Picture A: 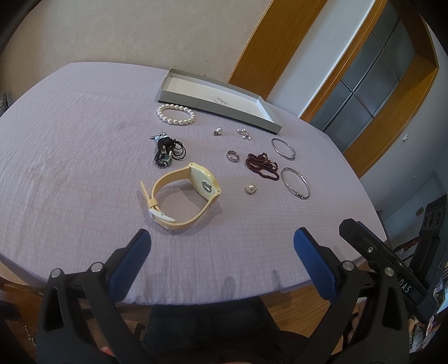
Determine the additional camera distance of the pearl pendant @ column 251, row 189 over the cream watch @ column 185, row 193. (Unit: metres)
Roughly 0.040 metres
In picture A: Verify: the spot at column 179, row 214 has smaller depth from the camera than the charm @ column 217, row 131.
Yes
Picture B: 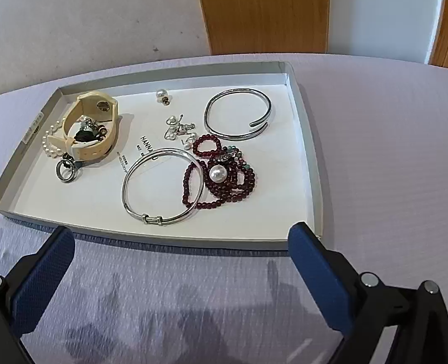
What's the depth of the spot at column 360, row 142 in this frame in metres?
Roughly 0.214 metres
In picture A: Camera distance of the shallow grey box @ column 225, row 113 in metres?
Roughly 0.345 metres
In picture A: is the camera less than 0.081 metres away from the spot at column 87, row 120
No
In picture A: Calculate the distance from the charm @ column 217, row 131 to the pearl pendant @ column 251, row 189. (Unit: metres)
Roughly 0.127 metres
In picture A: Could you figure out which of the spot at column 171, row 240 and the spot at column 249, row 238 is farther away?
The spot at column 249, row 238
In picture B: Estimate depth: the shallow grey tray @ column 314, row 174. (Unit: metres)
Roughly 0.179 metres
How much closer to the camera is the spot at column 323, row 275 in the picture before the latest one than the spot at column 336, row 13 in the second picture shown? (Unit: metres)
0.191 metres
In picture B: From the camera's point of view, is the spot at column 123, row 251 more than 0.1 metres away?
Yes
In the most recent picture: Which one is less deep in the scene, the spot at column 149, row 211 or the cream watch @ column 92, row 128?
The spot at column 149, row 211
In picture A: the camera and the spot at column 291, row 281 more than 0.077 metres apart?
Yes
